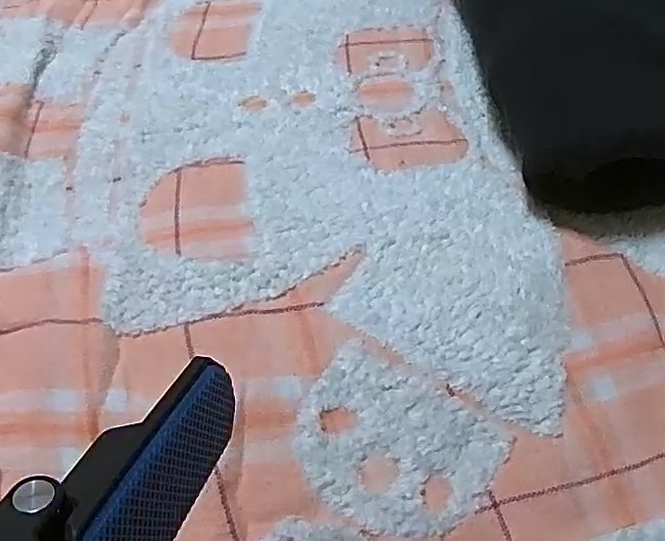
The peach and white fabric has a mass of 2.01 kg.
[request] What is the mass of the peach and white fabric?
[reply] The peach and white fabric has a mass of 2.01 kg.
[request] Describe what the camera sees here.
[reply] A peach and white fabric with a plaid pattern and fluffy white shapes covers the surface. A dark object sits at the upper right. A black gripper finger with a blue textured pad reaches in from the lower left.
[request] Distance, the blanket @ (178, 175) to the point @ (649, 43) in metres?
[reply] 0.198 m
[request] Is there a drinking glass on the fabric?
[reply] No, there is no drinking glass on the fabric.
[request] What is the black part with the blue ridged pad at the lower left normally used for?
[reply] It is a gripper finger, used for grasping and holding objects.
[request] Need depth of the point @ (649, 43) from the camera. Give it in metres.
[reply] 0.213 m
